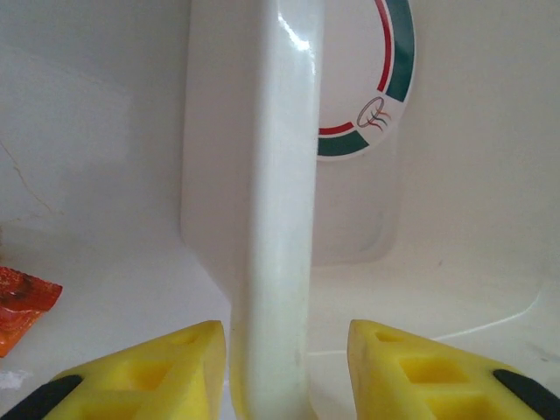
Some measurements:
Depth to the spot at pixel x=390, y=124, please.
Answer:
Close to 294 mm.
If I drew a straight line from the spot at pixel x=104, y=45 to the spot at pixel x=330, y=198, how long would it be?
Answer:
approx 188 mm
Let me know the depth of the spot at pixel x=133, y=335.
Answer:
Somewhere near 221 mm.
How much more remote from the camera is the spot at pixel x=104, y=45 than the spot at pixel x=420, y=370?
Answer:
About 132 mm further away.
How far is the spot at pixel x=94, y=41 from where the picture was taken?
Answer:
I'd estimate 201 mm.
How much distance lies between the spot at pixel x=94, y=41 and the spot at pixel x=420, y=370, point to point?
Answer:
Around 231 mm, point to point.
If I'm looking through this camera, how far away is the spot at pixel x=330, y=198?
Answer:
It's 282 mm away.
